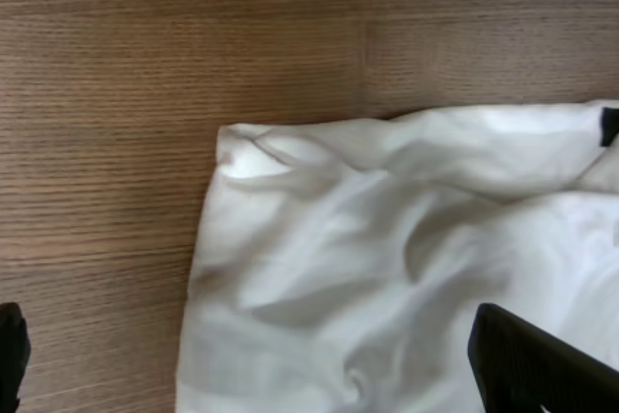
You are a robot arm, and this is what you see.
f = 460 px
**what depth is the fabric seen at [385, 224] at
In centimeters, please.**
22.0 cm

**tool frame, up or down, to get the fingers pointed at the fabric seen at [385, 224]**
down

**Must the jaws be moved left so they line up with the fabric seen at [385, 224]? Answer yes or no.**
no

